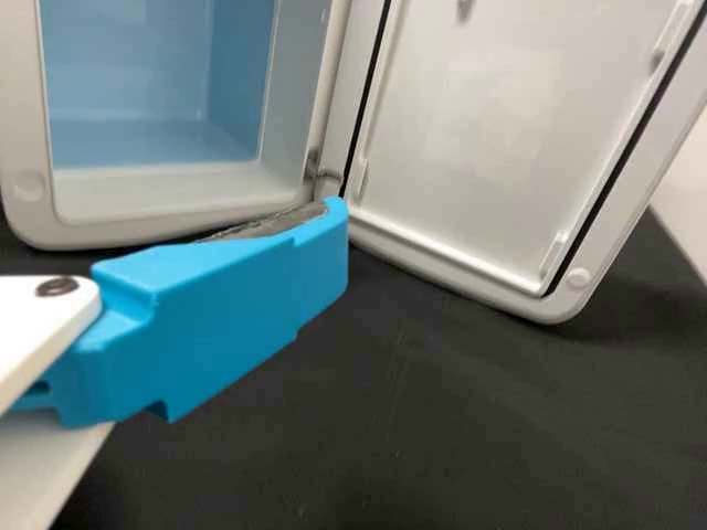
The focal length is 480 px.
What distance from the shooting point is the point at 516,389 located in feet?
1.173

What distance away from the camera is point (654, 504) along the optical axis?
0.973 feet

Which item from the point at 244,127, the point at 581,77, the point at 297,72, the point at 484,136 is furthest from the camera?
the point at 244,127

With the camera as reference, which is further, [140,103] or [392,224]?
[140,103]

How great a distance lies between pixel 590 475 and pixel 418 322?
0.159 m

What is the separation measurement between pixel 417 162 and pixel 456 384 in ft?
0.635

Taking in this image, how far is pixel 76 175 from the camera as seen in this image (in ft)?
1.387

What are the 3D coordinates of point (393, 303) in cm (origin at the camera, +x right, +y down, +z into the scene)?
(3.9, 3.3, 41.9)

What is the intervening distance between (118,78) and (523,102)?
1.367 ft

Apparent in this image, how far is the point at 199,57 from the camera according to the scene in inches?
22.00

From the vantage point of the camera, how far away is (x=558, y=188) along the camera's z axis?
379mm

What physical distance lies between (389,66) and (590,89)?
0.510 ft

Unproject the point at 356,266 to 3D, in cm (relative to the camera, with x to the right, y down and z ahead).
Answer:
(0.7, 0.1, 45.5)

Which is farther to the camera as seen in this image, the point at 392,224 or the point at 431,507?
the point at 392,224

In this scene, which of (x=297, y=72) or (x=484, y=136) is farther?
(x=297, y=72)

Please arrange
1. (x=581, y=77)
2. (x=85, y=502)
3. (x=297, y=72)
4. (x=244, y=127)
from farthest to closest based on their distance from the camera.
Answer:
(x=244, y=127)
(x=297, y=72)
(x=581, y=77)
(x=85, y=502)

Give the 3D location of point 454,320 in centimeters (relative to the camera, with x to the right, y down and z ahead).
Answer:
(9.1, 4.7, 41.4)

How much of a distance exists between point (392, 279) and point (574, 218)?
161 mm

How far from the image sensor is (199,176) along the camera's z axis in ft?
1.550

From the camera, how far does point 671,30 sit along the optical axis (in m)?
0.310

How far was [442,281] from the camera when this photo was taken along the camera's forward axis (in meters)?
0.452

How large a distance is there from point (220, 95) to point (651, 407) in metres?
0.522

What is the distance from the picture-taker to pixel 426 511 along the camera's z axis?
26.4 cm
